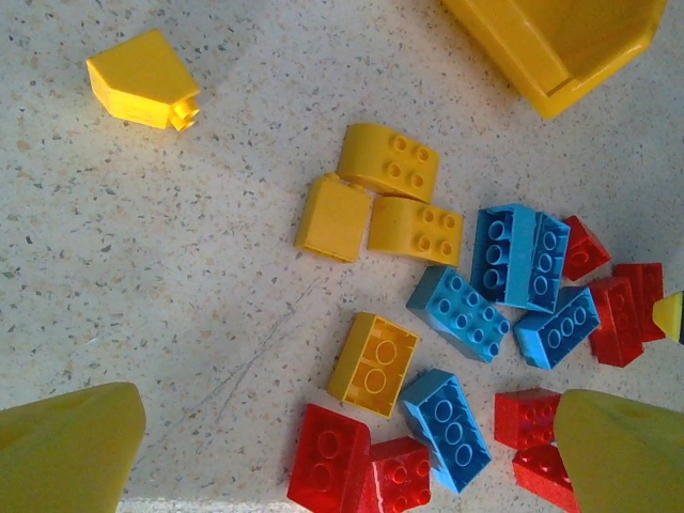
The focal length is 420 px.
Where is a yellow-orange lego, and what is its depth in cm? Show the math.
Position in the image: (383, 160)
Edge pixels: (342, 149), (436, 173)
Size in pixels = sqrt((436 - 342)**2 + (173 - 149)**2) = 97 px
True size ~ 5.8 cm
Distance from the camera = focal length * true size / size in pixels = 420 * 5.8 / 97 = 25.1 cm
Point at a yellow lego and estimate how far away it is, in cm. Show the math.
Position in the image: (141, 80)
Edge pixels: (125, 43), (163, 128)
Size in pixels = sqrt((163 - 125)**2 + (128 - 43)**2) = 93 px
True size ~ 3.7 cm
Distance from the camera = focal length * true size / size in pixels = 420 * 3.7 / 93 = 16.7 cm
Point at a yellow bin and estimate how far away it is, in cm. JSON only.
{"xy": [594, 34], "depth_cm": 28.1}
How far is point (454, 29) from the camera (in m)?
0.282
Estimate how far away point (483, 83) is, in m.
0.292
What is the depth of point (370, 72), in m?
0.250
